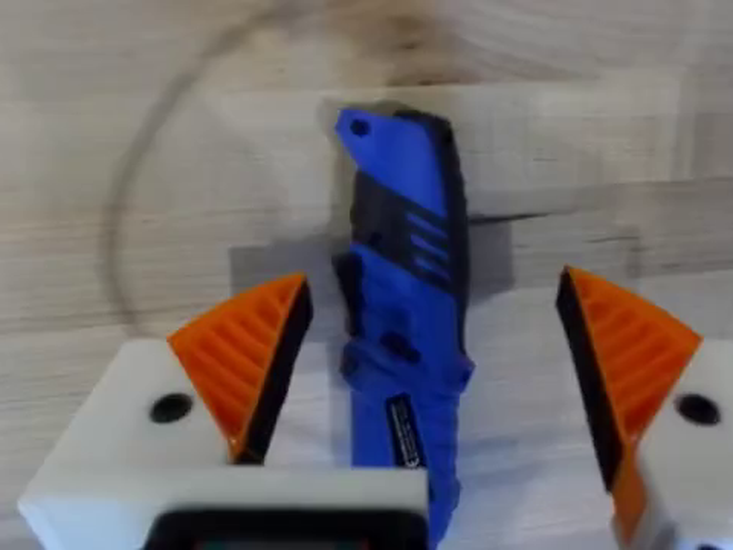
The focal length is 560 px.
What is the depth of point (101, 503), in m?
0.13
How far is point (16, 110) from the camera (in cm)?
21.0
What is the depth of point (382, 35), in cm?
22.5
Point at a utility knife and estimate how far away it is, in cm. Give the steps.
Location: (399, 327)
Opposite edges: (347, 330), (464, 325)
Apparent size = √((464 − 347)² + (330 − 325)²) = 117 px
Actual size ≈ 4.7 cm
Depth = focal length × actual size / apparent size = 560 × 4.7 / 117 = 22.5 cm
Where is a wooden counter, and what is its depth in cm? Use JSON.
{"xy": [61, 170], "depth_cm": 21.8}
